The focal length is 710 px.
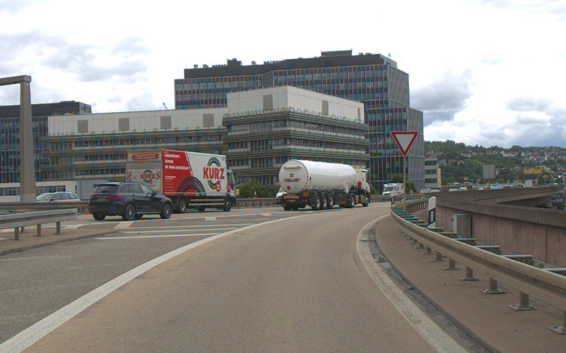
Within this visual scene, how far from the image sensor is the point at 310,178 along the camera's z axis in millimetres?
48951

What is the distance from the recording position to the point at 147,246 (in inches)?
690

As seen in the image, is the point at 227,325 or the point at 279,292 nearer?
the point at 227,325

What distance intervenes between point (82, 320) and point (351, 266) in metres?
6.97

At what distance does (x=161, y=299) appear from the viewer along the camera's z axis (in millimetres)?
9551

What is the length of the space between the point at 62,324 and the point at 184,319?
1.37 metres

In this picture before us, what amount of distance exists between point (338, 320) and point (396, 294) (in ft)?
7.81

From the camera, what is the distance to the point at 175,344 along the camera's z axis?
6.83 metres

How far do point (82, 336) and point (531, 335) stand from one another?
14.8ft

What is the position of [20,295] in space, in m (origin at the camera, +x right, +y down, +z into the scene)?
(-3.64, 1.58, 9.65)

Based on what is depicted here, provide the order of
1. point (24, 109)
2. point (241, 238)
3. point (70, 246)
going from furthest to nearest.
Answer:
point (24, 109) → point (241, 238) → point (70, 246)

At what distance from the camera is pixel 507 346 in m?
6.90

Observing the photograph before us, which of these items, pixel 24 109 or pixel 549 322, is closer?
pixel 549 322

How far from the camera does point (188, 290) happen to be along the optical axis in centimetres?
1037

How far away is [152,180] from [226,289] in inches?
1139

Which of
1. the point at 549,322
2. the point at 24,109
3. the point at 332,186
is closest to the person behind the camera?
the point at 549,322

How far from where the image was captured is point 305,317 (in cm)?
850

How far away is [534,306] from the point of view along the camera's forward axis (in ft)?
28.3

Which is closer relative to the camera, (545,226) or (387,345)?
(387,345)

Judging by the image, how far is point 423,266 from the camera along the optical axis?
1327 cm

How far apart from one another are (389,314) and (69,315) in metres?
3.88

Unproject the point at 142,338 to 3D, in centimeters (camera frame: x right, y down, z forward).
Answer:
(-143, 158, 717)

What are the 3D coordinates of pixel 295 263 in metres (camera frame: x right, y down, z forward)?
(0.26, 1.68, 14.47)
